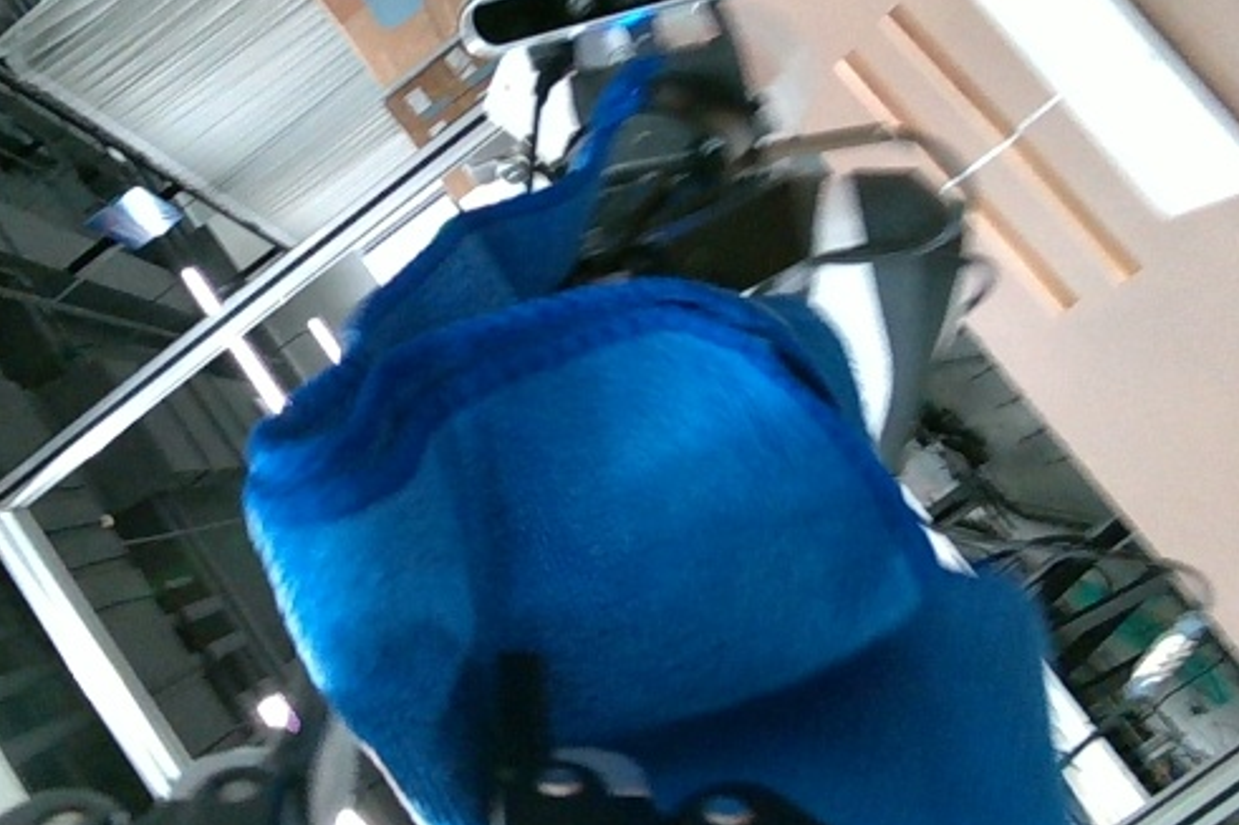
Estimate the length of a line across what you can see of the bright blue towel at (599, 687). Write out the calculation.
Actual size ≈ 8.4 cm
Opposite edges: (416, 816), (894, 482)
Size in pixels = √((894 - 416)² + (816 - 482)²) = 583 px
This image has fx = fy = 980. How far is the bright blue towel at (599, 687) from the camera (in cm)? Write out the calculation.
Distance = focal length · actual size / size in pixels = 980 · 8.4 / 583 = 14.1 cm
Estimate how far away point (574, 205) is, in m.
0.18
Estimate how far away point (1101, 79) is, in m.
0.65
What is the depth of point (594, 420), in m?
0.14
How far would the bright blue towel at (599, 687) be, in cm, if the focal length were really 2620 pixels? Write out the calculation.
Distance = focal length · actual size / size in pixels = 2620 · 8.4 / 583 = 37.7 cm
